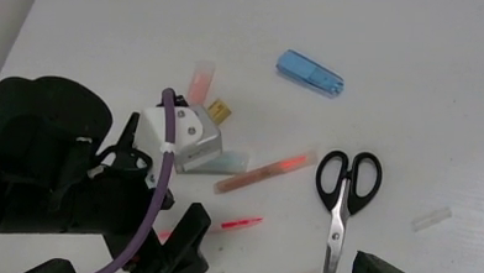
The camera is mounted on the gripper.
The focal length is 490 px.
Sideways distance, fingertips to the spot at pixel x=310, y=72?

94 millimeters to the right

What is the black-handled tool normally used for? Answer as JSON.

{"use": "cutting things such as paper"}

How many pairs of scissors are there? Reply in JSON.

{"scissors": 1}

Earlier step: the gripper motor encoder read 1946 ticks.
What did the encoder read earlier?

The gripper motor encoder read 1946 ticks.

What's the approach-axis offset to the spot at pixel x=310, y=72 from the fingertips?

~364 millimeters

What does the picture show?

A black robot gripper with a purple cable is over a white surface holding scissors, a light-blue object and several small reddish and clear items.

